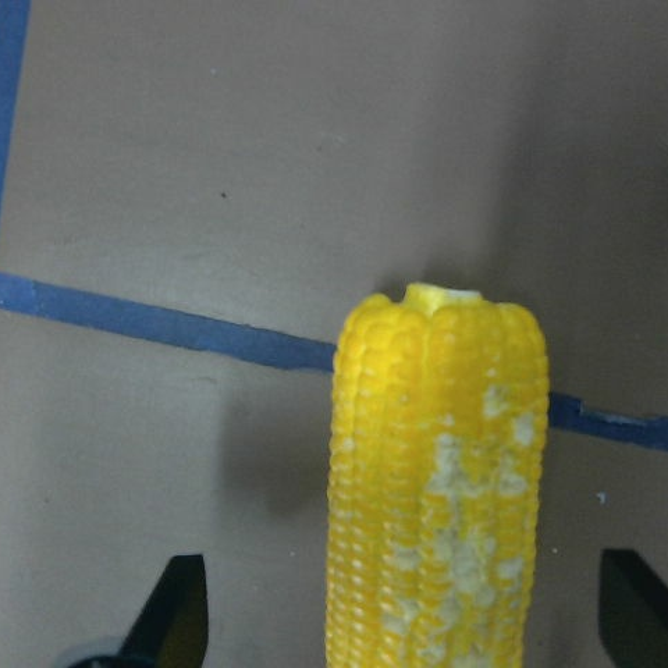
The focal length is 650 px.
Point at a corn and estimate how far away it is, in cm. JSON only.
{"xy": [441, 372], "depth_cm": 13.9}
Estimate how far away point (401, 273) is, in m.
0.180
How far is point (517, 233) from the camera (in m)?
0.178
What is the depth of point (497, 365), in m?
0.140
